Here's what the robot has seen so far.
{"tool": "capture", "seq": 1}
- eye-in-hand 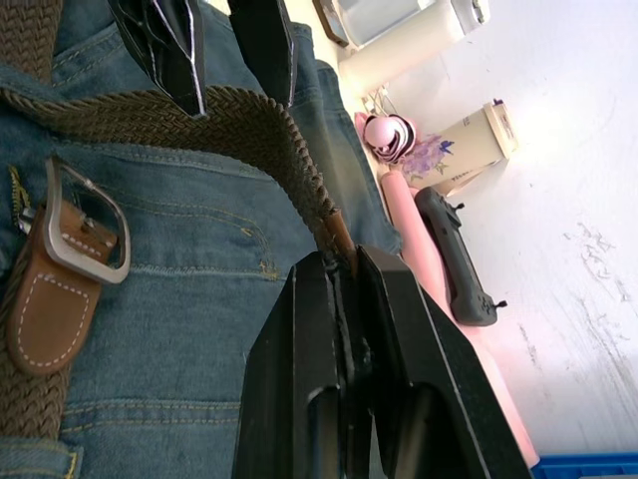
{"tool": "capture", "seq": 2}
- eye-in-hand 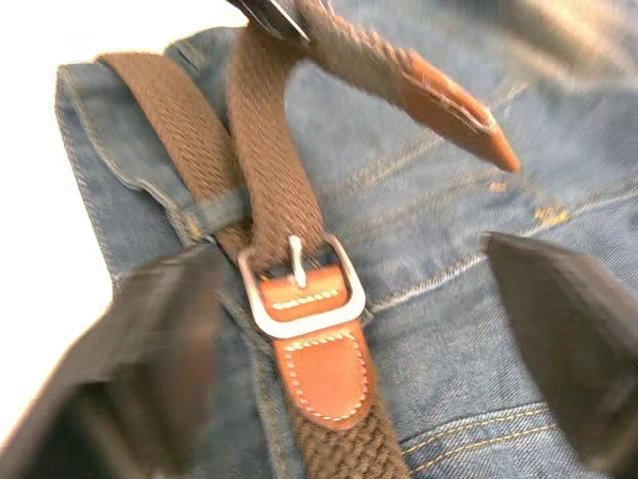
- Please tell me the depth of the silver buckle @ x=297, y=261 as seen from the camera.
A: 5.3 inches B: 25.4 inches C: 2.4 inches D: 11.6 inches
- A
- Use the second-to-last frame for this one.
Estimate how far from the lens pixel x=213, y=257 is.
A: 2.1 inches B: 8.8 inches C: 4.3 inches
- B
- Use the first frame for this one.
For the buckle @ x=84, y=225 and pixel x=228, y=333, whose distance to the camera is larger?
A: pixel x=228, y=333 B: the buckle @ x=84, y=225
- A
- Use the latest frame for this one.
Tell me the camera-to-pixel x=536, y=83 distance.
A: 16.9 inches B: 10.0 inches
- B
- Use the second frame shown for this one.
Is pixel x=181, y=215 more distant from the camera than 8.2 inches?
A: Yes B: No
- B
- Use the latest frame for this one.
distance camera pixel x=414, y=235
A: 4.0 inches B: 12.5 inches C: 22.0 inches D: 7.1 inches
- D
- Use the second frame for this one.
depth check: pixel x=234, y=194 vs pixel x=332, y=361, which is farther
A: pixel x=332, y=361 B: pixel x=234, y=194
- B
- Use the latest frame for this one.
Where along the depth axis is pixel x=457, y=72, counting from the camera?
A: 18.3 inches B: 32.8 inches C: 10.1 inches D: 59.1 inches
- C
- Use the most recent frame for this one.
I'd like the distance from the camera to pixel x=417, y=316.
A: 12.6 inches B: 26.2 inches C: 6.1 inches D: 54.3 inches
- C
